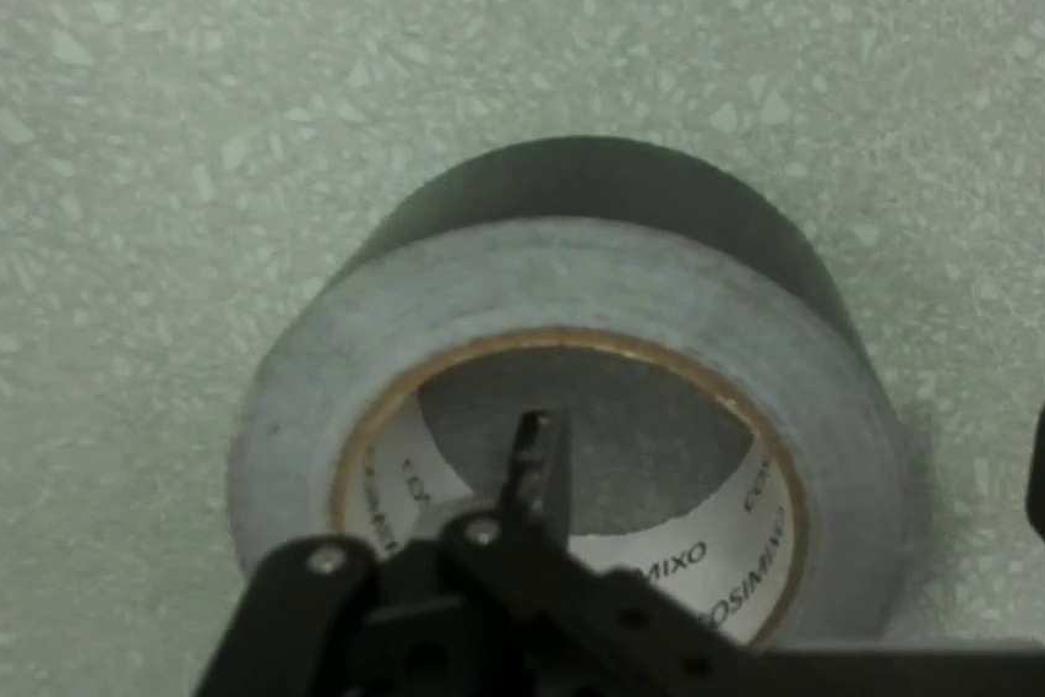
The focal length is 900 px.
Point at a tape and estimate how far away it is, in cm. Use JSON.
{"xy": [584, 278], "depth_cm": 11.9}
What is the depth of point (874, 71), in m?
0.166
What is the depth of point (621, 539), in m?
0.217
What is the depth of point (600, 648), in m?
0.087
